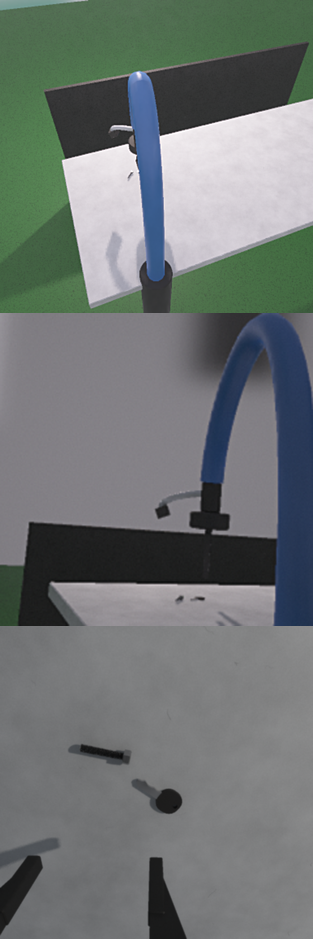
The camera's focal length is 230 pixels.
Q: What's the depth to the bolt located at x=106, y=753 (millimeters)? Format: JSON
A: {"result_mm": 156}
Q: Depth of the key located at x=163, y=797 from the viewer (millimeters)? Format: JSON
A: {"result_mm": 175}
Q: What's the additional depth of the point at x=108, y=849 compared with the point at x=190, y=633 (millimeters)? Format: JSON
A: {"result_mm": 63}
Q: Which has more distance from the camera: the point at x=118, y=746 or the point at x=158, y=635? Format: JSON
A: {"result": "point at x=118, y=746"}
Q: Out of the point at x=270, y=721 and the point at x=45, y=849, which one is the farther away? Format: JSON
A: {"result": "point at x=45, y=849"}
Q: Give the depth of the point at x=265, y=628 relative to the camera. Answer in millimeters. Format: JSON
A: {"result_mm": 135}
